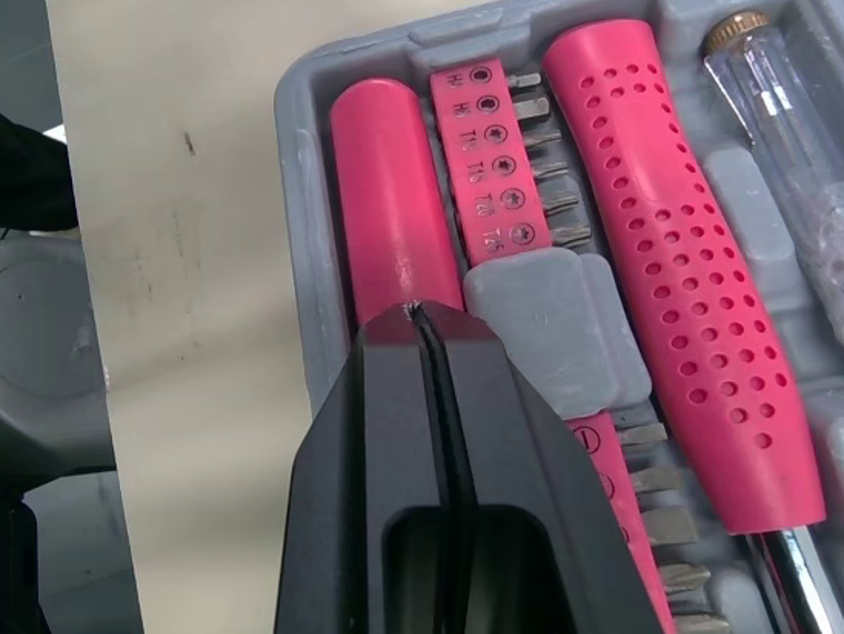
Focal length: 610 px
The span of the dotted pink screwdriver handle near x=660, y=248 along its longest direction is 10.0 centimetres.
